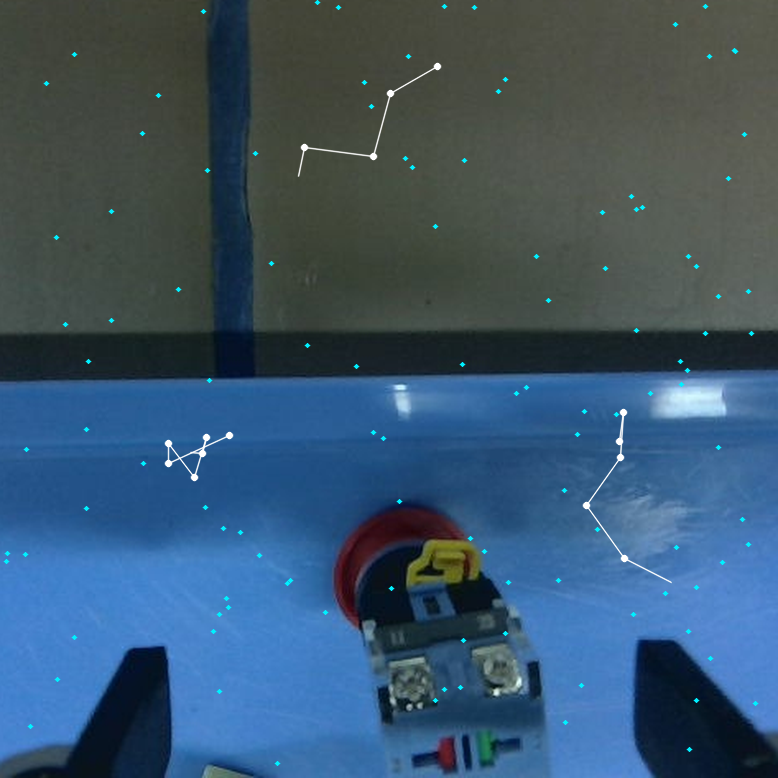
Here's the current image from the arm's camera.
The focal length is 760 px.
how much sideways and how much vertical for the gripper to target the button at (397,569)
0.1 cm right, 1.7 cm up.
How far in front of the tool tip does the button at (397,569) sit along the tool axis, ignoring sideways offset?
0.8 cm.
